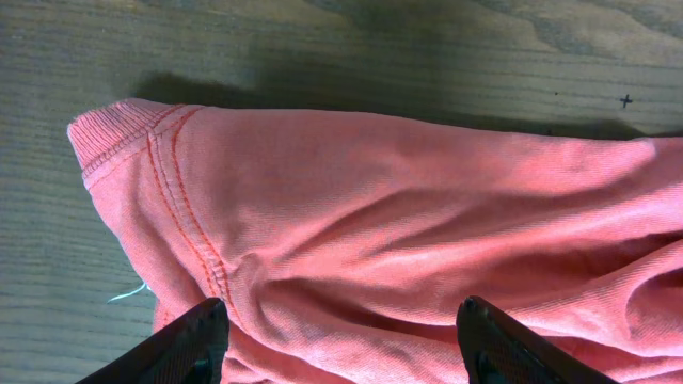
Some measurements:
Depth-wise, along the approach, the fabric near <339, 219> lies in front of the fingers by 5.0 cm.
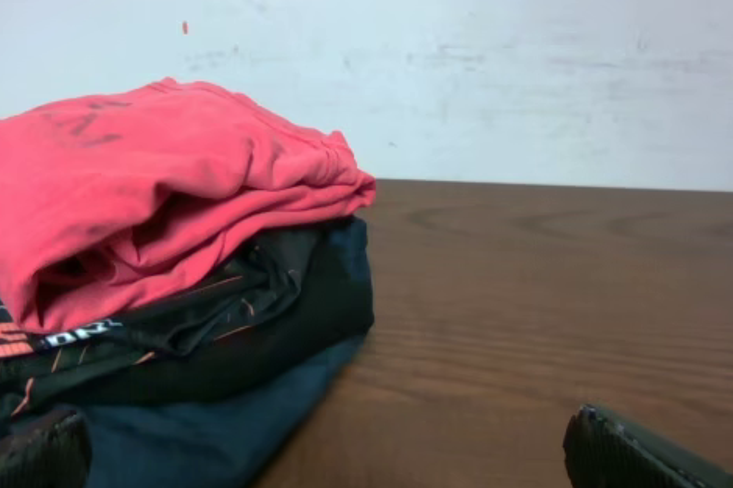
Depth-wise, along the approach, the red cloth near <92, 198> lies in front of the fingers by 13.2 cm.
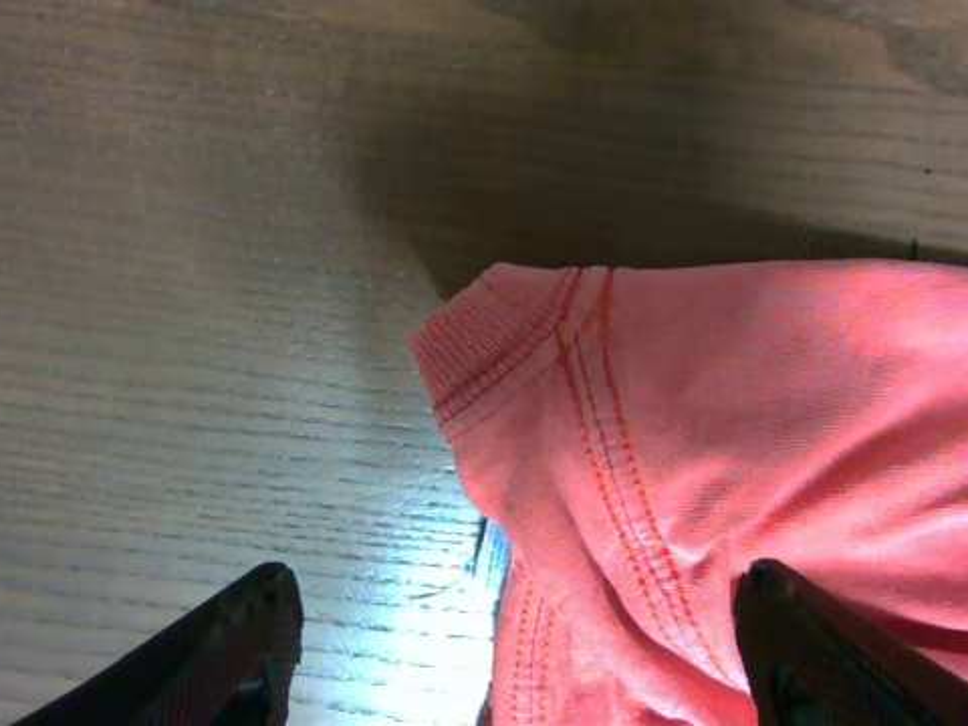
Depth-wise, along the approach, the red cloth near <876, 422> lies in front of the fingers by 5.5 cm.
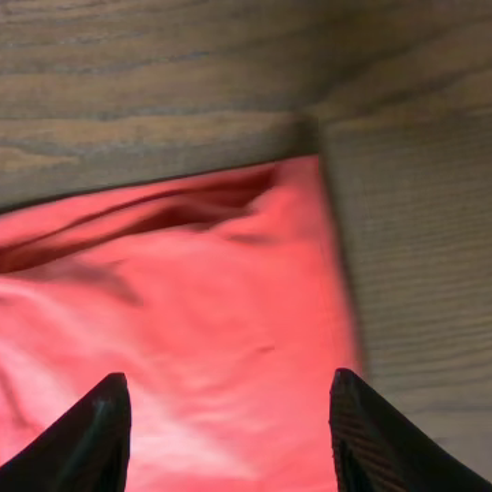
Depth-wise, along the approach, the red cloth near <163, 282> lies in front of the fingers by 13.6 cm.
